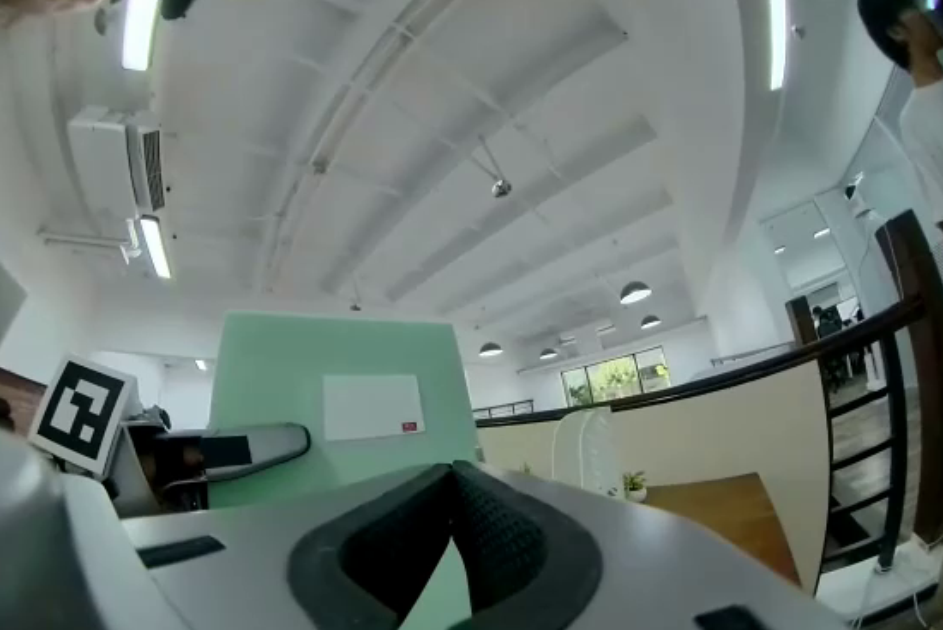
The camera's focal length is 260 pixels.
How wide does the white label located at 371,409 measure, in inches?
2.2 in
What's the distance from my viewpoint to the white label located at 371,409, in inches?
8.8 in
